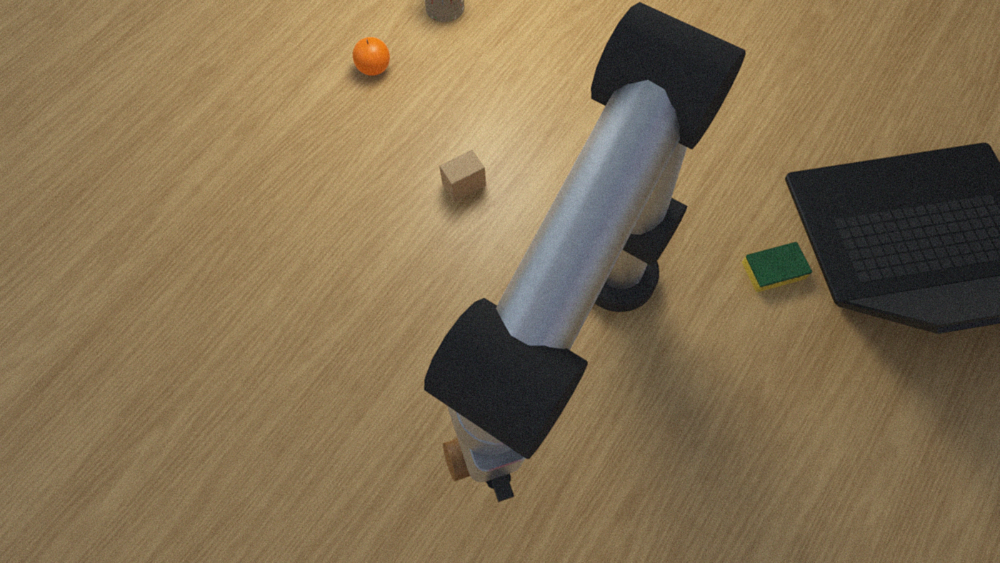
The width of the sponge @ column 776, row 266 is 60 millimeters.
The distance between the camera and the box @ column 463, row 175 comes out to 1096 millimeters.
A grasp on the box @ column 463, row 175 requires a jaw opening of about 71 millimeters.
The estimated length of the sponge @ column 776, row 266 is 94 millimeters.
